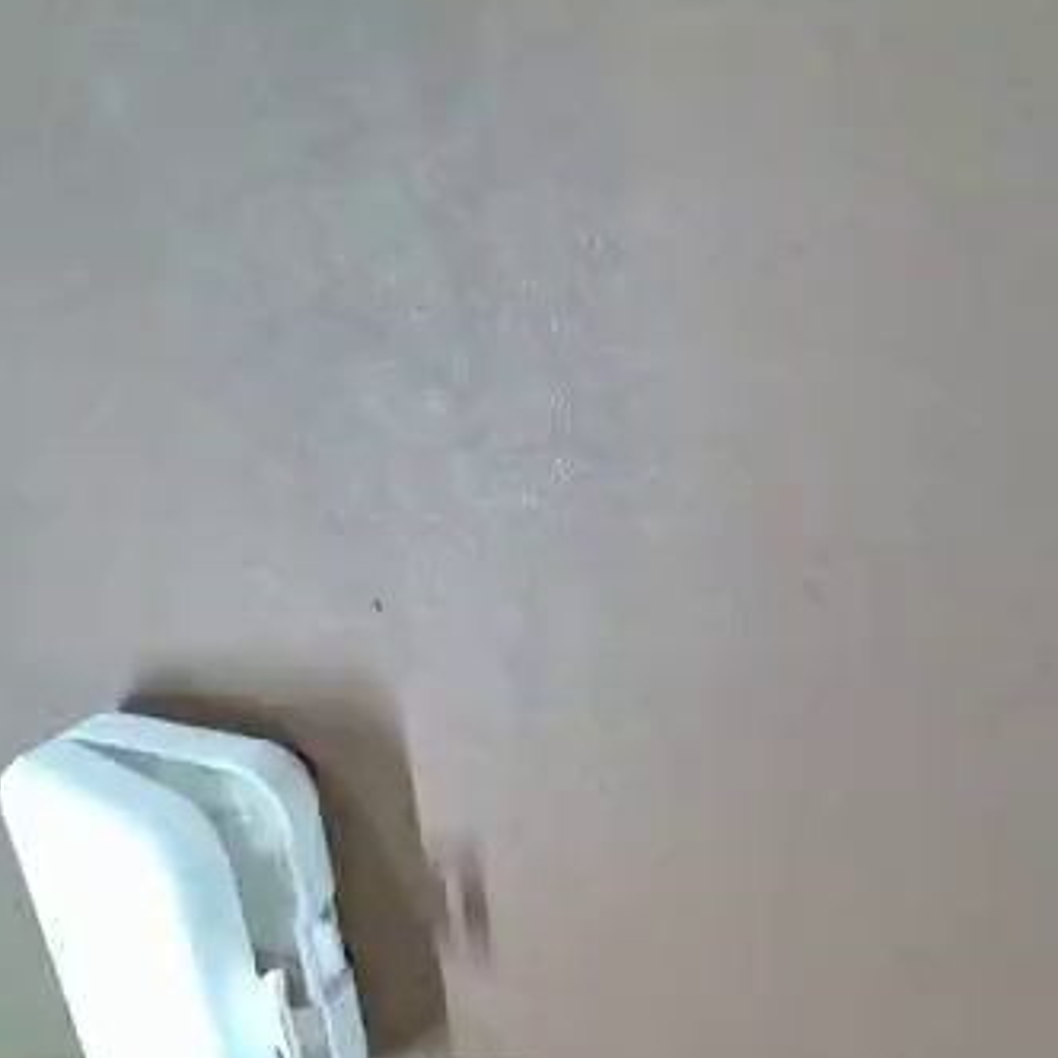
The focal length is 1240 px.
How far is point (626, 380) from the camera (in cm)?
21.8
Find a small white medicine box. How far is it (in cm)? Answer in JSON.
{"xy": [183, 944], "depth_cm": 27.3}
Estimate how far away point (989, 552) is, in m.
0.203
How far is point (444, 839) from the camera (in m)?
0.291
